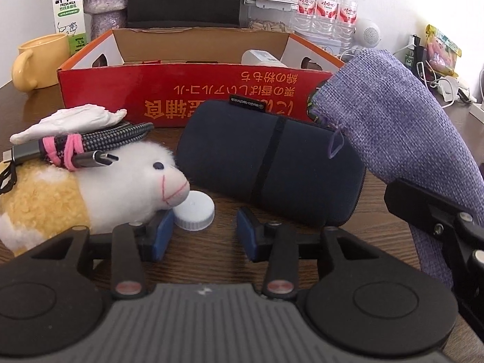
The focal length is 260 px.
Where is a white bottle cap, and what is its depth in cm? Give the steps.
Pixel: (195, 211)
Edge pixels: (180, 228), (210, 197)
Apparent size = √((210 - 180)² + (228 - 197)²) = 43 px
Physical size ≈ 2.9 cm
Distance = focal length × physical size / apparent size = 260 × 2.9 / 43 = 17.5 cm
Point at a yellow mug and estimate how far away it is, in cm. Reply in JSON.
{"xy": [37, 63], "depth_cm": 34.1}
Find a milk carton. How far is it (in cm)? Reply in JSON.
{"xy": [68, 4], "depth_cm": 46.1}
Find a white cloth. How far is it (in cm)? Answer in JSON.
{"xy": [68, 122], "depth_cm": 15.7}
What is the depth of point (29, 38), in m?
0.659
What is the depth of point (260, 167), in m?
0.176
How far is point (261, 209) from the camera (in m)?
0.183
